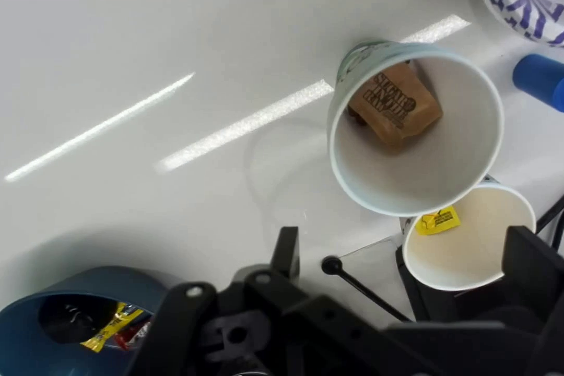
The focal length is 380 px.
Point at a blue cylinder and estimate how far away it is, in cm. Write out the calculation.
Position in the image: (551, 83)
Opposite edges: (545, 104), (560, 62)
Apparent size = √((560 - 545)² + (104 - 62)²) = 45 px
Actual size ≈ 3.1 cm
Depth = focal length · actual size / apparent size = 380 · 3.1 / 45 = 26.2 cm
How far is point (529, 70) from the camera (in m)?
0.292
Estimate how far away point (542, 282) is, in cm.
13.2
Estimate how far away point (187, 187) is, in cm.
34.7
